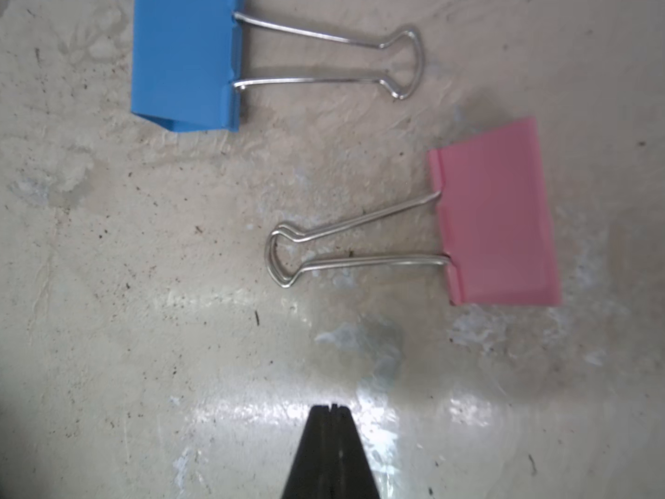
What's the depth to the blue clip @ 185,49 in m?
about 0.105 m
I need to know which is nearer the camera, the pink clip @ 496,214 or the spot at pixel 166,339.
the pink clip @ 496,214
What's the distance from my viewpoint to the spot at pixel 649,427 in m?
about 0.110 m
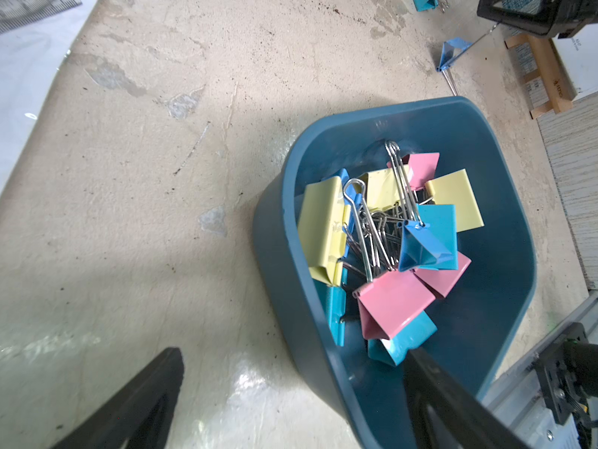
What's the depth to the spot at pixel 291,38 in m?
about 0.199 m
I need to know which is nearer the camera, the storage box @ 501,249 or the spot at pixel 239,374.
the spot at pixel 239,374
What's the distance from my viewpoint to the spot at pixel 92,257 in m?
about 0.114 m
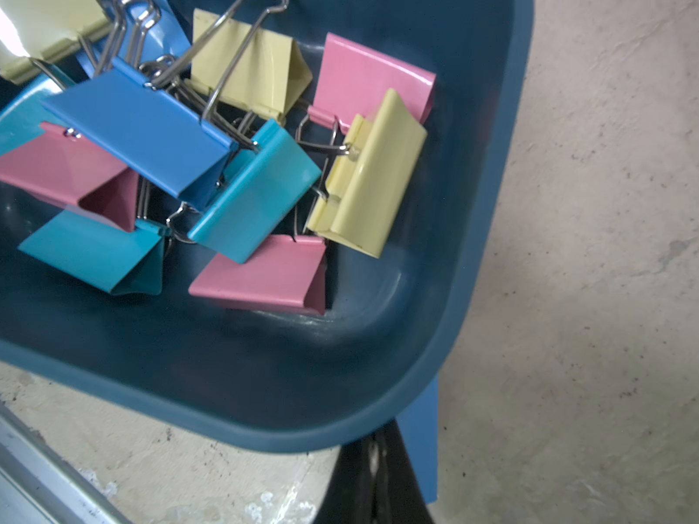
What's the depth to the spot at pixel 158,464 in m?
about 0.148 m
What's the distance from my viewpoint to the spot at pixel 487,444 in m?
about 0.125 m
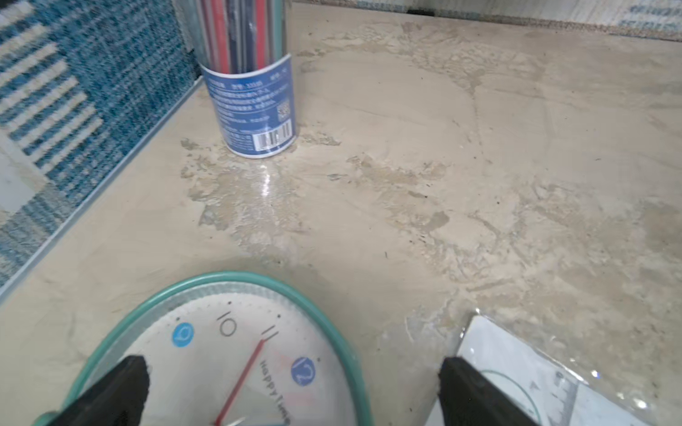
What's the depth to the spot at pixel 95,83 in m?
about 0.251 m
What's the distance from my viewpoint to the spot at pixel 375,7 in m?
about 0.427 m
